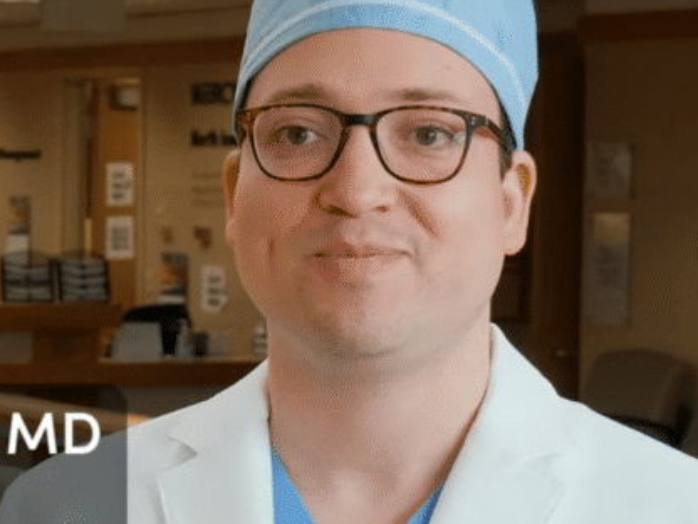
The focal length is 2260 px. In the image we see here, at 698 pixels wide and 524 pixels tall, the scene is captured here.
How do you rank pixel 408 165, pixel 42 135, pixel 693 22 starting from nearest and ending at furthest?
1. pixel 408 165
2. pixel 693 22
3. pixel 42 135

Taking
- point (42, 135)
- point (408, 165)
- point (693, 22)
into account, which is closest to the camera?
point (408, 165)

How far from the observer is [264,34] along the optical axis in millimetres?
1422

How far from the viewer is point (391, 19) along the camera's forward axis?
1.36 metres

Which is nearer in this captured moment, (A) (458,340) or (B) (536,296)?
(A) (458,340)

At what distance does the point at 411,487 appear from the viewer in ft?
4.62

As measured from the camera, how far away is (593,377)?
10.6 metres

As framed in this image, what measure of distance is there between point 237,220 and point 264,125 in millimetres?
62

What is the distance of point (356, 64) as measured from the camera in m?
1.36

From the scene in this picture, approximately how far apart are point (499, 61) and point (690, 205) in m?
9.19

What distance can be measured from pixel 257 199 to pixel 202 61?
1224 centimetres

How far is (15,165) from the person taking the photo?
609 inches

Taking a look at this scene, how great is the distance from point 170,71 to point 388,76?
12730mm

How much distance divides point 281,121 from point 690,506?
340 mm

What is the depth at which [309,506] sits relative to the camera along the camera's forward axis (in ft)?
4.67

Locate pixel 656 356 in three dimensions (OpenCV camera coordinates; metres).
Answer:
(1.41, 0.44, 10.47)

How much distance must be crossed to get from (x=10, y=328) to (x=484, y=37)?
32.1 feet

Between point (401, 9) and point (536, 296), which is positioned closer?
point (401, 9)

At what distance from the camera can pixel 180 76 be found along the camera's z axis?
1392 cm

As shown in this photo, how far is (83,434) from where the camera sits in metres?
5.44

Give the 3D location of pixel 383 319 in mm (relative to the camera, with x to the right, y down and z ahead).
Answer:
(20, 33, 1312)

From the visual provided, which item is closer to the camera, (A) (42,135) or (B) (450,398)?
(B) (450,398)

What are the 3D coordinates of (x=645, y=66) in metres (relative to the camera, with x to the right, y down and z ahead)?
(1.38, -0.91, 10.75)
